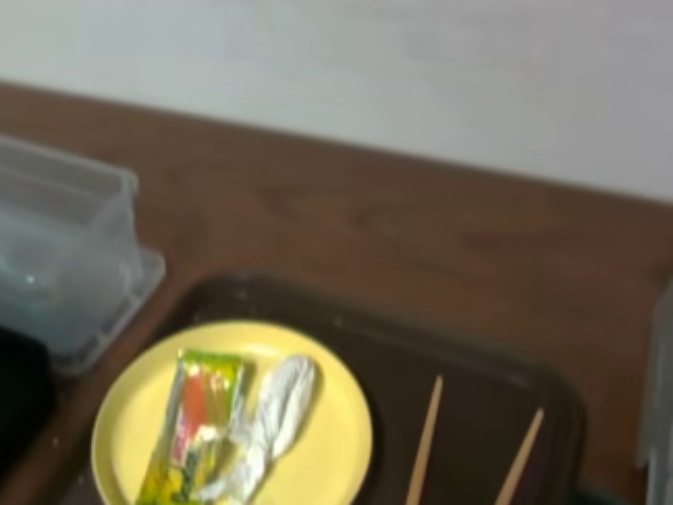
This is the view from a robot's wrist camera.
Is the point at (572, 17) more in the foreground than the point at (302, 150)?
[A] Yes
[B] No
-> [A]
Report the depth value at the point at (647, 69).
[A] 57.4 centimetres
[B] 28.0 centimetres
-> [A]
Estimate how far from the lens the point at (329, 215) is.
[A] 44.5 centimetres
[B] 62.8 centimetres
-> [B]
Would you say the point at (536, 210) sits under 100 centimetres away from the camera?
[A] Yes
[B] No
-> [A]
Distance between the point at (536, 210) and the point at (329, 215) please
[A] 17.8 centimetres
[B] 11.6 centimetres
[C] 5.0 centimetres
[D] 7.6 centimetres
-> [A]
